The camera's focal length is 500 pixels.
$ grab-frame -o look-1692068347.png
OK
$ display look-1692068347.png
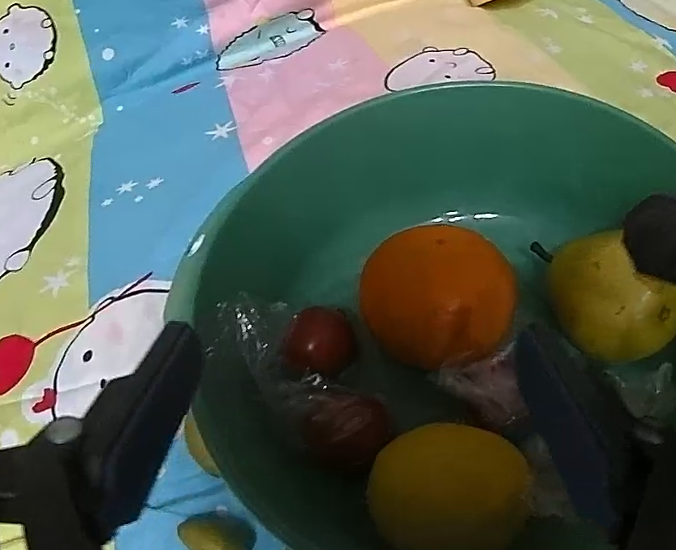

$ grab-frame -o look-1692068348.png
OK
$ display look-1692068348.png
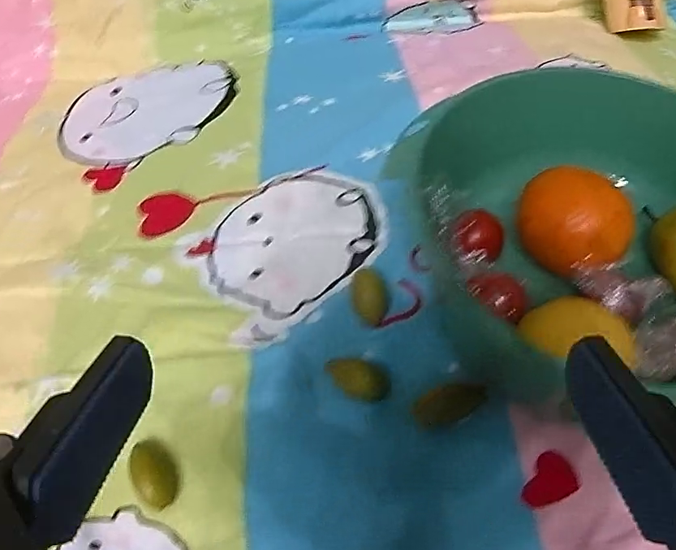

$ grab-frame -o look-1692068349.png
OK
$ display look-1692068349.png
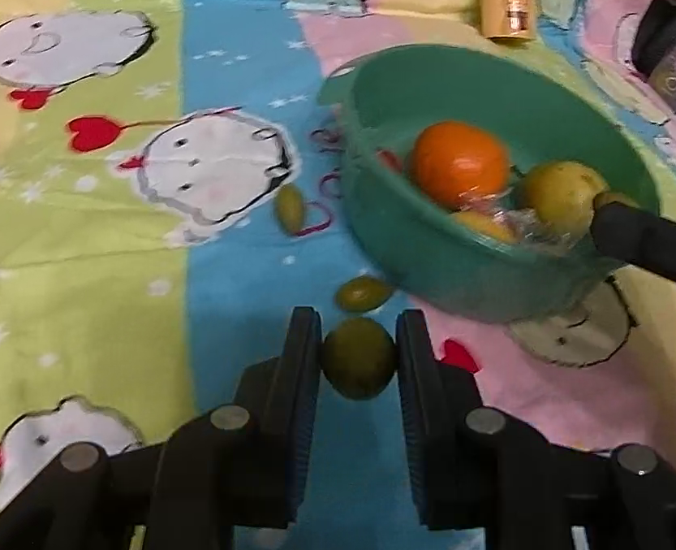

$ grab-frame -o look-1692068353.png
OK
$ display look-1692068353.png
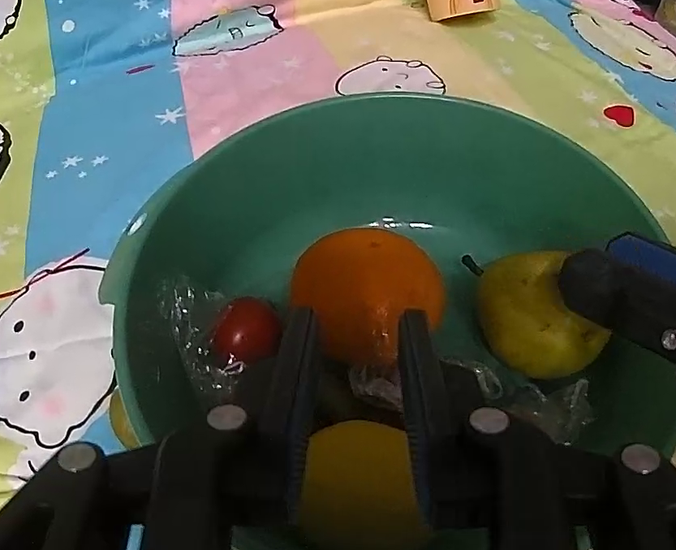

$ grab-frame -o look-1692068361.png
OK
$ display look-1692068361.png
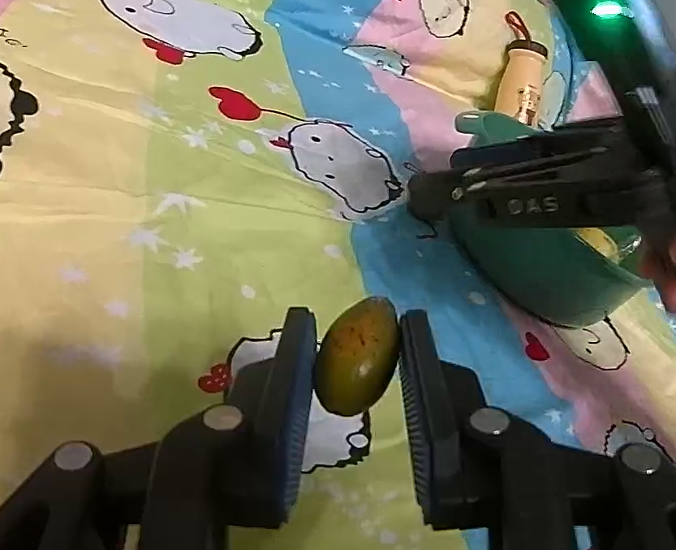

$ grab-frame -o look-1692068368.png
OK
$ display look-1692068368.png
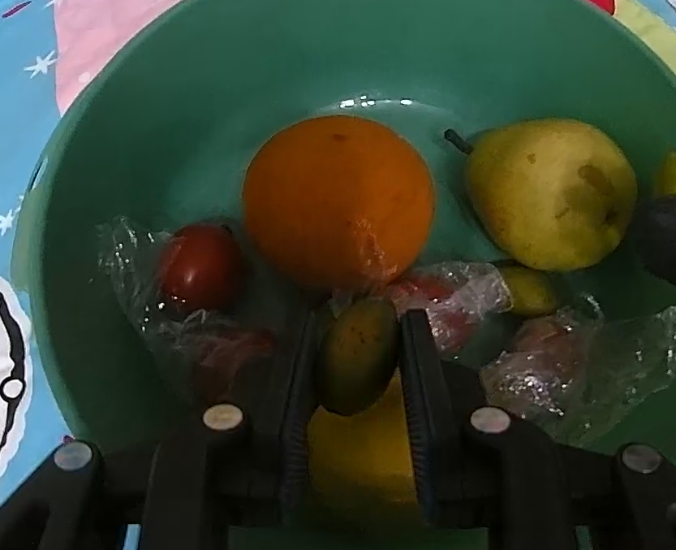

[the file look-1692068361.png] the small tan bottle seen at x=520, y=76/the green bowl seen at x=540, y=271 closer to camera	the green bowl
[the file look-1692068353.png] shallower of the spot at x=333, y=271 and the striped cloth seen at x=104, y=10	the spot at x=333, y=271
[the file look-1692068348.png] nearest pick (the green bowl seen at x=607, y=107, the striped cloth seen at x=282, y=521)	the striped cloth
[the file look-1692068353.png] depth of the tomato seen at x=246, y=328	208 millimeters
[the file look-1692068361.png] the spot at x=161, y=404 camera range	167 millimeters
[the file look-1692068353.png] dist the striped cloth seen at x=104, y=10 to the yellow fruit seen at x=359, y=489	425 millimeters
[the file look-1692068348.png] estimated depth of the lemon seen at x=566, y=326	186 millimeters
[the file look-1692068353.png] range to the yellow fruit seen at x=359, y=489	149 millimeters
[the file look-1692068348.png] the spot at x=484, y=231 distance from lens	249 millimeters
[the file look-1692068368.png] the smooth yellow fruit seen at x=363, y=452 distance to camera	124 millimeters
